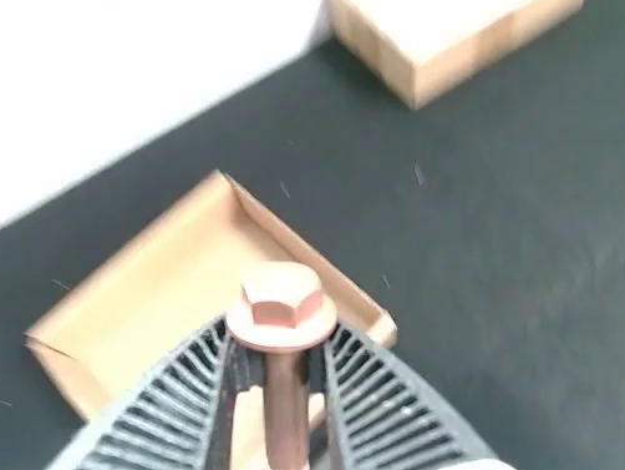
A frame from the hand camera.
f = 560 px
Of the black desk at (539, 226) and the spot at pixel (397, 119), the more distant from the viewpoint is the spot at pixel (397, 119).
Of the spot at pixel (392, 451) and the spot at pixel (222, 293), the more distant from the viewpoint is the spot at pixel (222, 293).
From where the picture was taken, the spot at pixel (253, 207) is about 0.471 metres away.
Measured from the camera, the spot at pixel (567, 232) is 0.439 metres away.
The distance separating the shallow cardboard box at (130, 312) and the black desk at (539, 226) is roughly 0.333 metres.
